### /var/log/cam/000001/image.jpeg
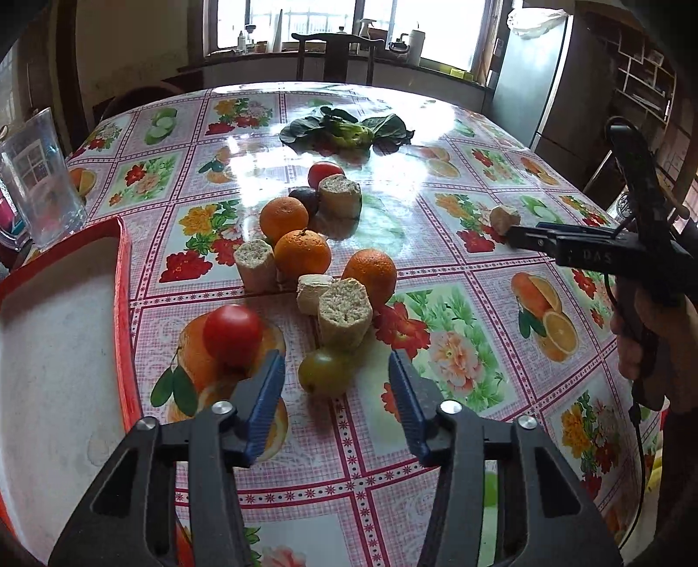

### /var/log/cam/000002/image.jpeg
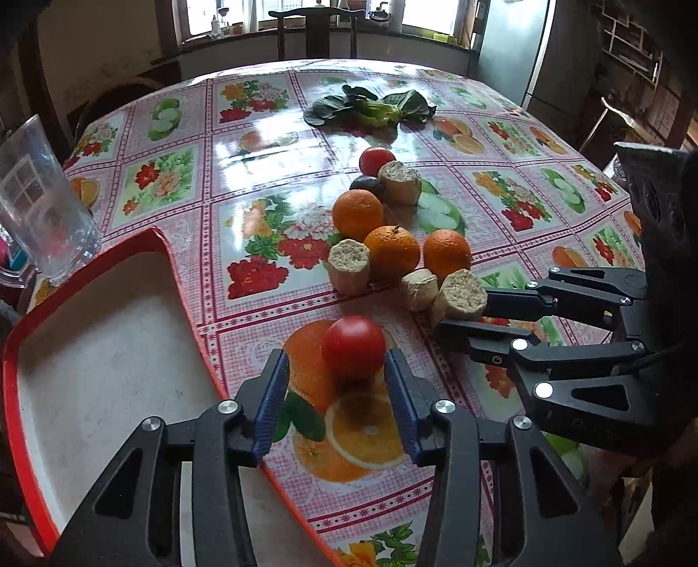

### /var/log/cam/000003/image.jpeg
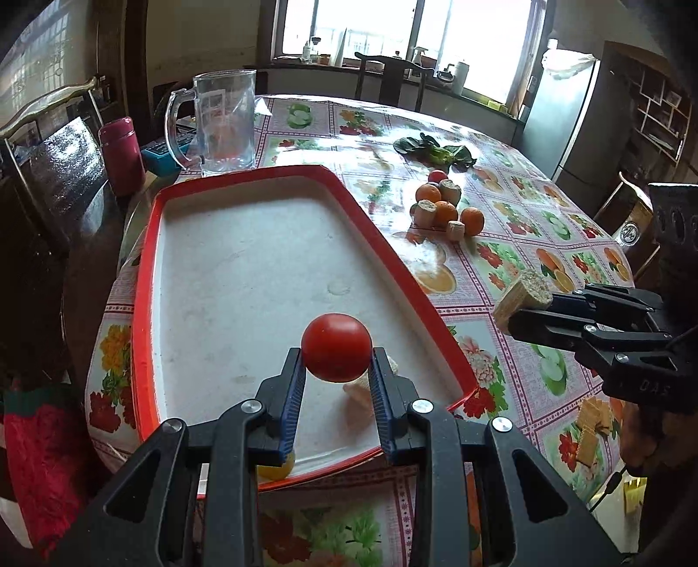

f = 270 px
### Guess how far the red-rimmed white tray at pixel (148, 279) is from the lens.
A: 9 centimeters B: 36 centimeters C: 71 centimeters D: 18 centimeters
D

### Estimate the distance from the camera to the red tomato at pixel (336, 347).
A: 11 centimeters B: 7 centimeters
A

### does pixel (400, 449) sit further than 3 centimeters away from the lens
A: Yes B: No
A

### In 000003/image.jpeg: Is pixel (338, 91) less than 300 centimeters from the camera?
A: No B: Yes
B

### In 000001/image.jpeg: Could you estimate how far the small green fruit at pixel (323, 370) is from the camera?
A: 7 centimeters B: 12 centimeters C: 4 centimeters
B

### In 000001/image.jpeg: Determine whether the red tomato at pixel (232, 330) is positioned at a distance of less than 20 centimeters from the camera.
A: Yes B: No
A

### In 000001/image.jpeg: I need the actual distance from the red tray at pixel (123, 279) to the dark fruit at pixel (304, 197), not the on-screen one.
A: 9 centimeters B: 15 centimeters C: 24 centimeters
B

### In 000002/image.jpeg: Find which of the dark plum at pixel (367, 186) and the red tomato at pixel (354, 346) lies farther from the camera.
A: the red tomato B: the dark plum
B

